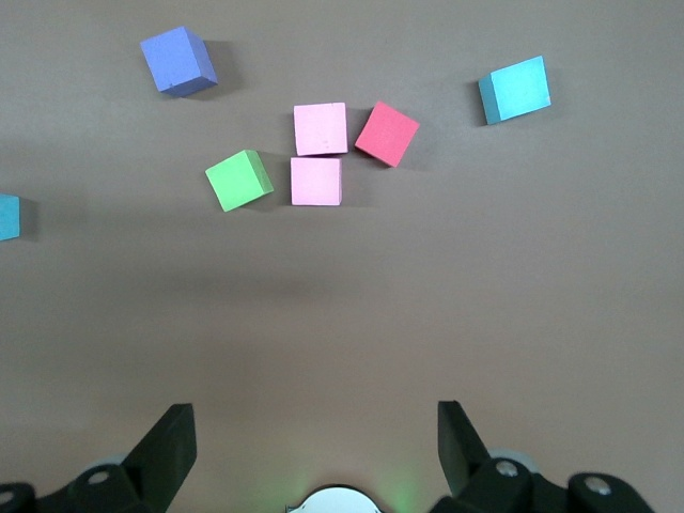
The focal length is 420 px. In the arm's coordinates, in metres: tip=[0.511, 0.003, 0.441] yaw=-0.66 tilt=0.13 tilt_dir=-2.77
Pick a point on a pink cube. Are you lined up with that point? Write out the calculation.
Pink cube: pixel (388, 133)
Going straight down, the gripper lands at: (354, 228)
Offset right in the image ≈ 0.043 m
Offset up in the image ≈ 0.130 m
Image right, in the arm's axes = (cos(yaw), sin(yaw)) = (cos(-0.66), sin(-0.66)) = (0.790, -0.613)
Image up, in the arm's axes = (-sin(yaw), cos(yaw)) = (0.613, 0.790)
Move = offset right * image right + offset up * image up = 0.043 * (0.790, -0.613) + 0.130 * (0.613, 0.790) = (0.114, 0.076) m
Target = tip + move = (0.511, 0.003) + (0.114, 0.076) = (0.625, 0.079) m
Distance to move = sqrt(0.114^2 + 0.076^2) = 0.137 m
Lined up (within 0.02 m)? 0.137 >= 0.02, so no
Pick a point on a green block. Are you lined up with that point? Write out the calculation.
Green block: pixel (238, 179)
Going straight down, the gripper lands at: (354, 228)
Offset right in the image ≈ -0.147 m
Offset up in the image ≈ 0.074 m
Image right, in the arm's axes = (cos(yaw), sin(yaw)) = (cos(-0.66), sin(-0.66)) = (0.790, -0.613)
Image up, in the arm's axes = (-sin(yaw), cos(yaw)) = (0.613, 0.790)
Move = offset right * image right + offset up * image up = -0.147 * (0.790, -0.613) + 0.074 * (0.613, 0.790) = (-0.071, 0.149) m
Target = tip + move = (0.511, 0.003) + (-0.071, 0.149) = (0.440, 0.152) m
Distance to move = sqrt((-0.071)^2 + 0.149^2) = 0.165 m
Lined up (within 0.02 m)? 0.165 >= 0.02, so no
